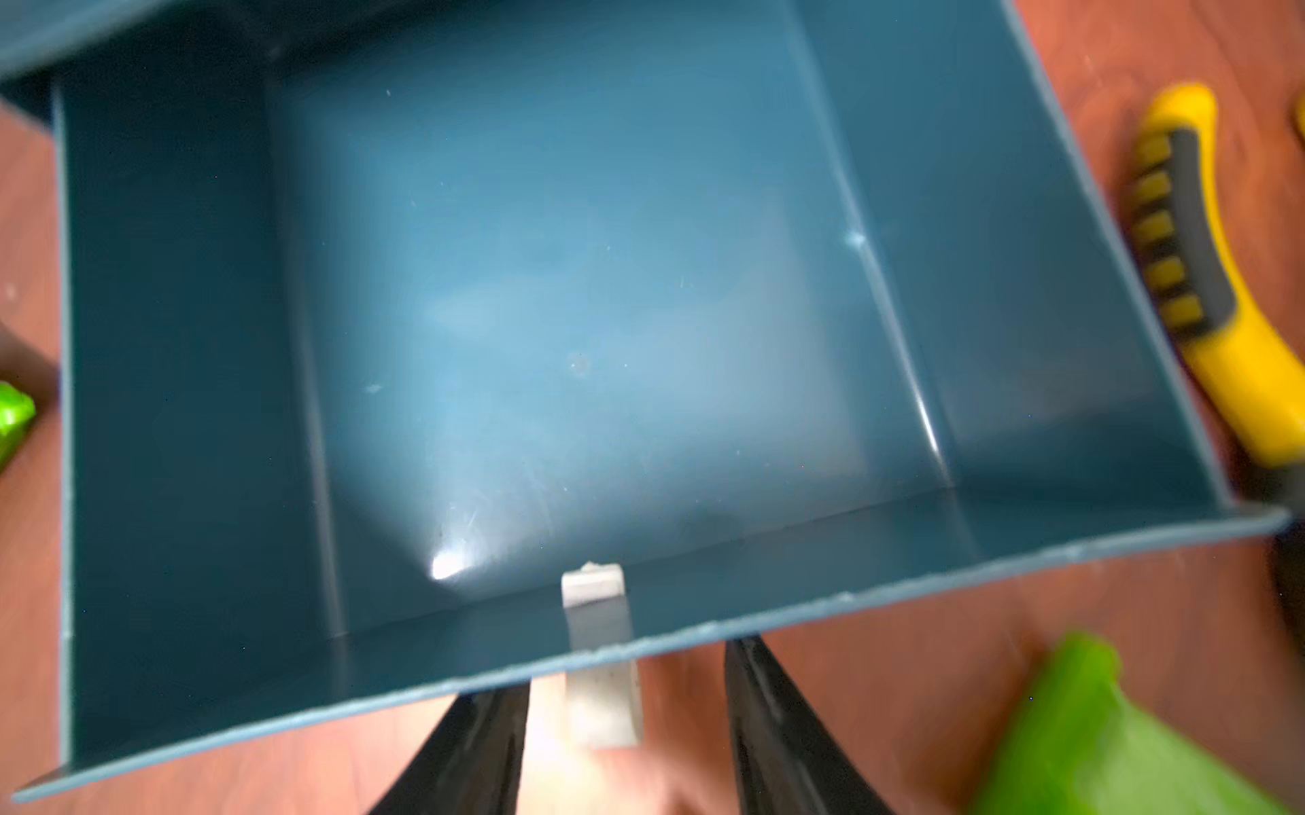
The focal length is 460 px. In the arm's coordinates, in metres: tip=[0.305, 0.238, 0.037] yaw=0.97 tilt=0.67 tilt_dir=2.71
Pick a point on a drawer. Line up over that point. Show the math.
Drawer: pixel (177, 354)
Where the gripper would land: (652, 631)
Error right in the image ≈ -0.112 m
Error up in the image ≈ 0.063 m
Image right, in the arm's axes = (cos(yaw), sin(yaw)) = (cos(0.97), sin(0.97)) = (0.565, 0.825)
Image up, in the arm's axes = (-sin(yaw), cos(yaw)) = (-0.825, 0.565)
Move = error right × image right + error up × image up = -0.112 × (0.565, 0.825) + 0.063 × (-0.825, 0.565) = (-0.115, -0.057) m
Goal = tip + move = (0.305, 0.238) + (-0.115, -0.057) = (0.190, 0.181) m
Distance to move = √((-0.115)² + (-0.057)²) = 0.128 m
Lined up to begin with (within 0.02 m)? 0.128 ≥ 0.02, so no
